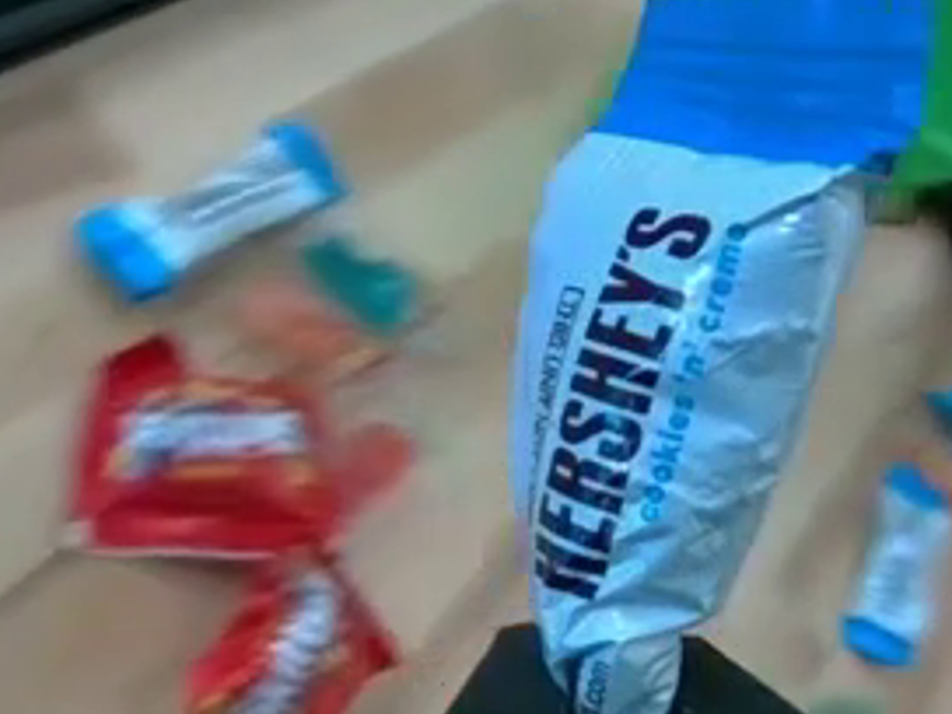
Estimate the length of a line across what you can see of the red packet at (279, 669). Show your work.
Actual size ≈ 4.2 cm
Edges: (218, 640), (347, 703)
Size in pixels = √((347 − 218)² + (703 − 640)²) = 144 px
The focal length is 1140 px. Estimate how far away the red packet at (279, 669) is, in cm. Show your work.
Depth = focal length × actual size ÷ size in pixels = 1140 × 4.2 ÷ 144 = 33.2 cm
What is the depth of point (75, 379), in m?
0.341
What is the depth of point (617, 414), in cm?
8.8
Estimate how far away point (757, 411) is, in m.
0.087
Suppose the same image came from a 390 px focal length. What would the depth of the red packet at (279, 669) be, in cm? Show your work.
Depth = focal length × actual size ÷ size in pixels = 390 × 4.2 ÷ 144 = 11.4 cm
